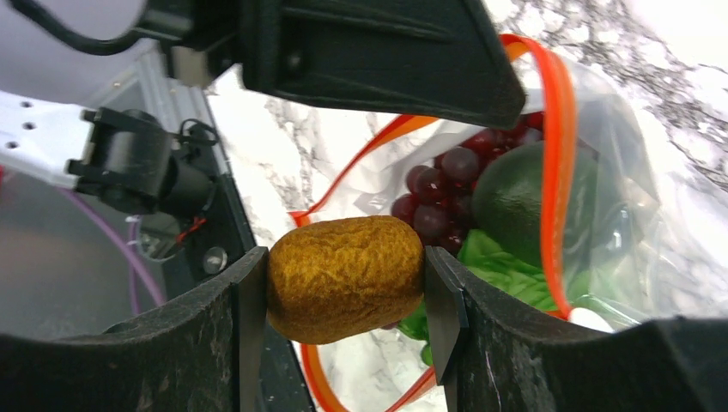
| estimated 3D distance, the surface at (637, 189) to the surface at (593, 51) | 5.3 inches |
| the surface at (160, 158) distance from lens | 13.7 inches |
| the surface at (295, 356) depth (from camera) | 14.2 inches |
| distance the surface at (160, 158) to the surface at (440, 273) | 12.8 inches |
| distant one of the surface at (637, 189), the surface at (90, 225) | The surface at (90, 225) |
